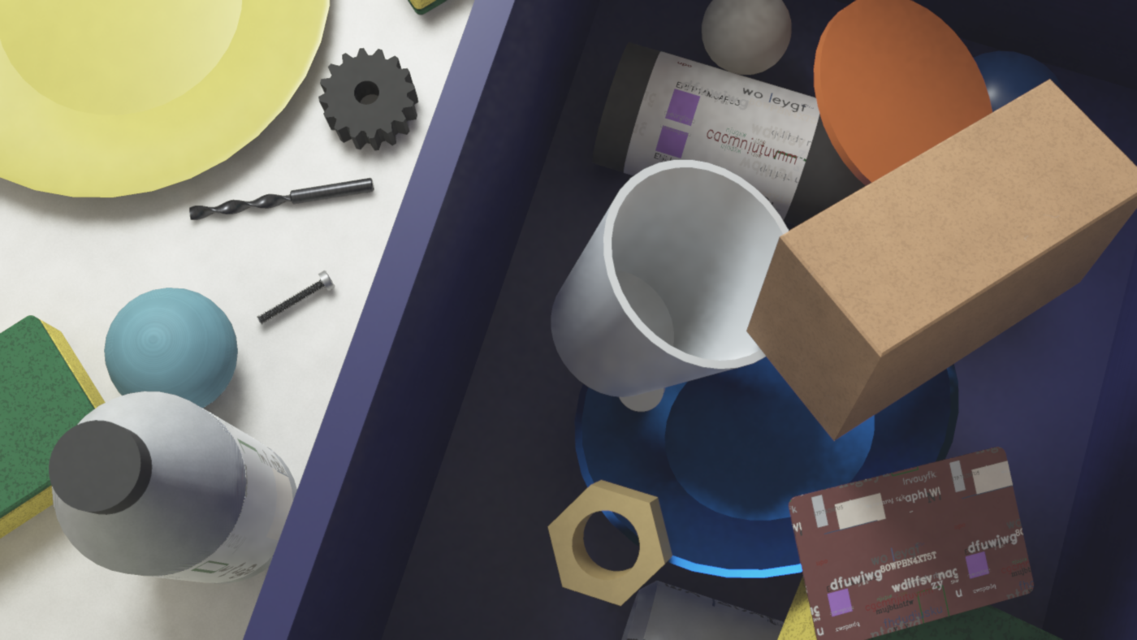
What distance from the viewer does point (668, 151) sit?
613 millimetres

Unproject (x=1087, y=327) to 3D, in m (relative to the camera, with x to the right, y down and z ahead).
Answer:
(0.240, 0.004, 0.646)

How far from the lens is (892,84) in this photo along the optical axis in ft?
1.91

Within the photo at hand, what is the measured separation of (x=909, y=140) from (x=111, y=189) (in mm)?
358

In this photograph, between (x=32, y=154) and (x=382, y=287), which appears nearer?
(x=382, y=287)

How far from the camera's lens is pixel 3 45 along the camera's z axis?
67.3 cm

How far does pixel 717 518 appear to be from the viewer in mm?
542

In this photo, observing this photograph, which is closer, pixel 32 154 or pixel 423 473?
pixel 423 473

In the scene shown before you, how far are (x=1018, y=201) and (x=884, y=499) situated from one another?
0.12 m

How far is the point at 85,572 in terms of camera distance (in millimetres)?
625

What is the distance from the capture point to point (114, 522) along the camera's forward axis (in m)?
0.48

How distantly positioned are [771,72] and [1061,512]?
0.800ft

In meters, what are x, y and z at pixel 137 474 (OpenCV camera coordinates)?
(-0.140, 0.050, 0.456)

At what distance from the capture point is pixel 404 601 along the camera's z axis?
61.9 centimetres

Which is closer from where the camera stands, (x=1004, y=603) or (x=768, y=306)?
(x=768, y=306)

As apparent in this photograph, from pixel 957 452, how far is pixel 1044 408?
1.80 inches

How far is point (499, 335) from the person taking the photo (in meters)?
0.65
